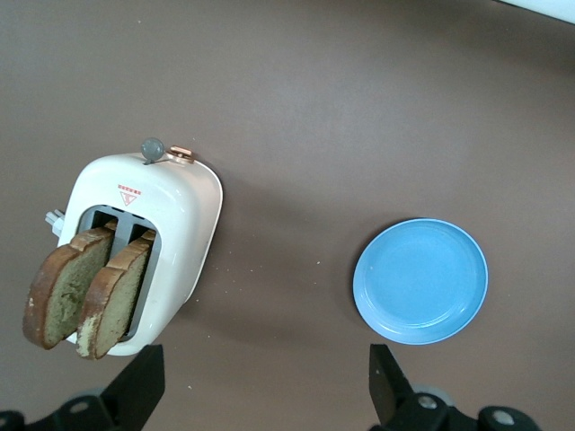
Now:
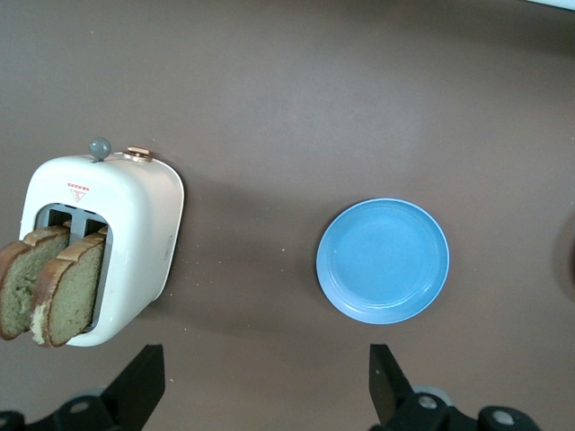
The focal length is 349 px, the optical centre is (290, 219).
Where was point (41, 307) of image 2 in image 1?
[92, 319]
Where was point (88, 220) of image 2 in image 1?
[135, 225]
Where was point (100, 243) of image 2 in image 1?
[146, 250]
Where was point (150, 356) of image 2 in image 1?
on the gripper
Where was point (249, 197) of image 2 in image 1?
[288, 207]
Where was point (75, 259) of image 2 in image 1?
[126, 268]
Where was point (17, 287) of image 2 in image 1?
[62, 294]
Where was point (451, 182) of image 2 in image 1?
[495, 206]
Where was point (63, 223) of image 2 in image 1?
[104, 224]
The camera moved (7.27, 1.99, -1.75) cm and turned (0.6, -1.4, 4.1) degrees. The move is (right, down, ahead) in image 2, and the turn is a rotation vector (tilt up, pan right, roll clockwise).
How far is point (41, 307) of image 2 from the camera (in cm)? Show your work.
Same point in image 1: (92, 319)
Lens distortion: small
With the camera's turn undone = (92, 319) rotated by (-0.6, 1.4, -4.1) degrees = (110, 335)
Shift in x = 110 - 41 = 69 px
Pixels from centre = 110 - 290 = -180 px
Depth = (focal length × move right - pixels from centre × move ahead) / shift = (349 × 7.27 - (-180) × (-1.75)) / 69 = (2537.23 - 315) / 69 = 2222.23 / 69 = 32.2 cm
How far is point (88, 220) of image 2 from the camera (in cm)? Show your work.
Same point in image 1: (135, 225)
Lens distortion: small
With the camera's turn undone = (135, 225) rotated by (-0.6, 1.4, -4.1) degrees = (146, 239)
Shift in x = 146 - 88 = 58 px
Pixels from centre = 146 - 290 = -144 px
Depth = (focal length × move right - pixels from centre × move ahead) / shift = (349 × 7.27 - (-144) × (-1.75)) / 58 = (2537.23 - 252) / 58 = 2285.23 / 58 = 39.4 cm
